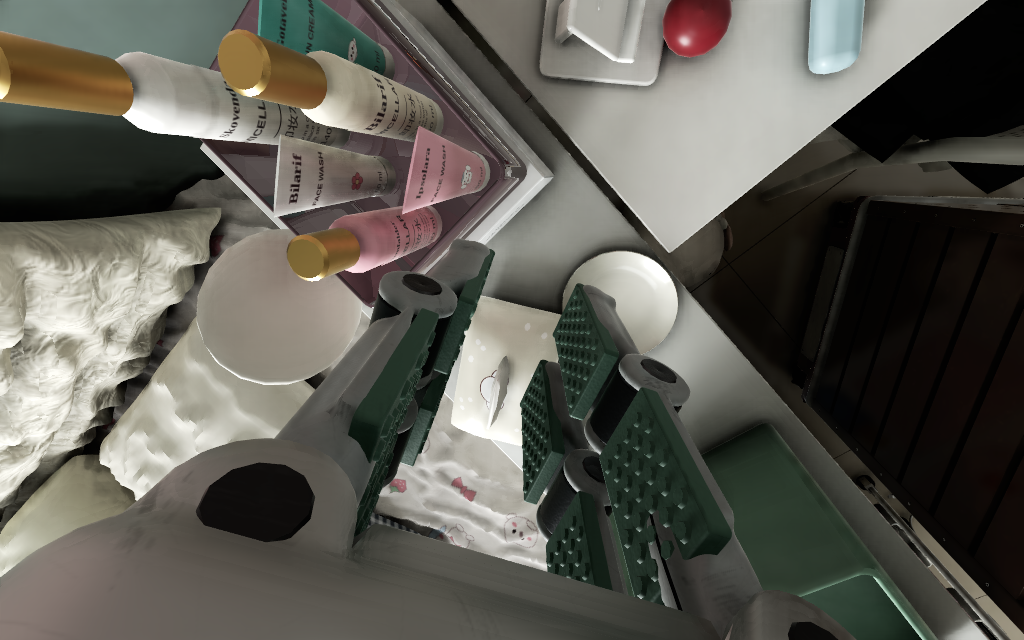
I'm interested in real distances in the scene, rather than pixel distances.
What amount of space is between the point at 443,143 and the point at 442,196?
0.111 ft

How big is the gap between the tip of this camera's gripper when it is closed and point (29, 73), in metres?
0.207

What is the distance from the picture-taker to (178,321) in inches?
37.54

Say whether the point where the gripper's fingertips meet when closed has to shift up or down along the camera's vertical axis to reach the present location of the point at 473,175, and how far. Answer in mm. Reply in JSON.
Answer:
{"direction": "up", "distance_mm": 116}

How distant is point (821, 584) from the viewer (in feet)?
1.055

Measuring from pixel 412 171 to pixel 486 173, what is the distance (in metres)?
0.116

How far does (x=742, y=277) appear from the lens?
3.757ft

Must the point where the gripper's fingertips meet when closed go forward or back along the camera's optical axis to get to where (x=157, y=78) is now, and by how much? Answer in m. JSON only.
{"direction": "forward", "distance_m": 0.074}

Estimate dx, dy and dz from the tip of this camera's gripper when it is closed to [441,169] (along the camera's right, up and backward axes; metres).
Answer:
(-0.042, 0.104, -0.134)

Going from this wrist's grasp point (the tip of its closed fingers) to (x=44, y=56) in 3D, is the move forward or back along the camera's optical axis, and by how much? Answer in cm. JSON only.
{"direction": "forward", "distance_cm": 3.4}

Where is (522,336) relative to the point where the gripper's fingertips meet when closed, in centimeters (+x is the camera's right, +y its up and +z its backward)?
(1.2, -0.6, -31.1)

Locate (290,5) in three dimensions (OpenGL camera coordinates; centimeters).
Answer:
(-12.2, 17.3, -23.5)

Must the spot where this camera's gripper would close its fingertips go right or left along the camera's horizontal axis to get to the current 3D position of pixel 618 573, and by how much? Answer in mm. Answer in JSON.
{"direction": "right", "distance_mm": 22}

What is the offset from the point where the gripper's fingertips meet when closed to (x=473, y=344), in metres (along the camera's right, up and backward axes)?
(-0.039, -0.014, -0.325)

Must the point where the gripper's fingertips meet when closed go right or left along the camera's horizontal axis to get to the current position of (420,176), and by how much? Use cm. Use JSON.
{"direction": "left", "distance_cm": 5.1}

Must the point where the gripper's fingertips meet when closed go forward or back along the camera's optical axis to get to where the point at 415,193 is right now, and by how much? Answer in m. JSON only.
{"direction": "forward", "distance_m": 0.119}

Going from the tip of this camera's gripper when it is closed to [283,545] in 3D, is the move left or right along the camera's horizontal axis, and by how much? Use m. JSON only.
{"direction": "left", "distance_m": 0.016}

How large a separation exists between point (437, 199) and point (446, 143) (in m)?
0.034

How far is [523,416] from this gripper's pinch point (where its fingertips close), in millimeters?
26

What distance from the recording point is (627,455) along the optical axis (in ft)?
0.264
